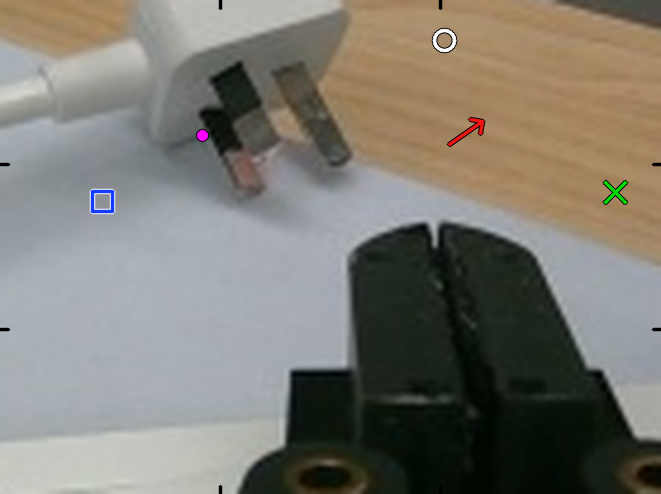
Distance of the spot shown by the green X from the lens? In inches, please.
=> Approx. 8.5 inches
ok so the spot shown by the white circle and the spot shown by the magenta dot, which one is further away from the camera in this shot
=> The spot shown by the white circle
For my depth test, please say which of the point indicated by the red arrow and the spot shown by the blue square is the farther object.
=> The point indicated by the red arrow
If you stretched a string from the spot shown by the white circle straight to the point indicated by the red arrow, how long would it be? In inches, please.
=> Approx. 1.2 inches
